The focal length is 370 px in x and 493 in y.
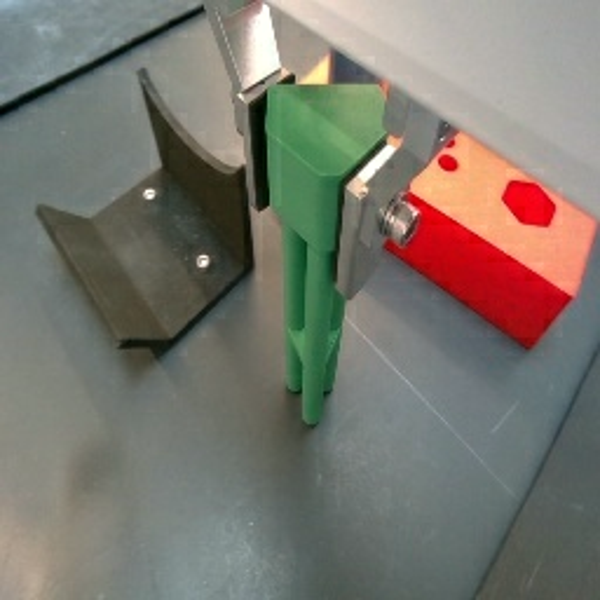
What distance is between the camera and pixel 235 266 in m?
0.278

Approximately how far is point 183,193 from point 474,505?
10.65 inches

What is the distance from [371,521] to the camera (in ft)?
0.682

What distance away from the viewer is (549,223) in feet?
0.816

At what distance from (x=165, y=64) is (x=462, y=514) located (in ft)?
1.411

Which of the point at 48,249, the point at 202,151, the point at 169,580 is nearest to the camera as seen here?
the point at 169,580

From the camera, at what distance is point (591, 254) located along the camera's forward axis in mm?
293

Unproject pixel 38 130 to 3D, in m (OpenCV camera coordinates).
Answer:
(-0.252, -0.126, 0.358)

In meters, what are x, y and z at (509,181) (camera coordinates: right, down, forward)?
(0.154, -0.063, 0.257)

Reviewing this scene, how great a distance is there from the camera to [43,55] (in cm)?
38.0

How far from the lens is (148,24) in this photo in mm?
428

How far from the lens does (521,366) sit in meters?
0.250

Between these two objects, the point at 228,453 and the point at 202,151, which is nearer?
the point at 228,453

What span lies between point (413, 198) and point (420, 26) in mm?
193

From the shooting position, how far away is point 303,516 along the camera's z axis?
0.685 ft

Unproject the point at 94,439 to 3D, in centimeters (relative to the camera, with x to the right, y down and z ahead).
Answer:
(-12.4, 6.6, 22.8)

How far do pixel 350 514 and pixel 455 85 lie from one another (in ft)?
0.615

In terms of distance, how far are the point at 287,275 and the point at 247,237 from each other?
9.7 centimetres

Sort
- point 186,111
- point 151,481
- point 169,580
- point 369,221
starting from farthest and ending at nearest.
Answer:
1. point 186,111
2. point 151,481
3. point 169,580
4. point 369,221

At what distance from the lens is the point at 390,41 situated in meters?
0.076

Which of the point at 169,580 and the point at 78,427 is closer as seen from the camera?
the point at 169,580

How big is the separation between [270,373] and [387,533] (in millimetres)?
101

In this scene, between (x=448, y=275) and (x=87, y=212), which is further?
(x=87, y=212)
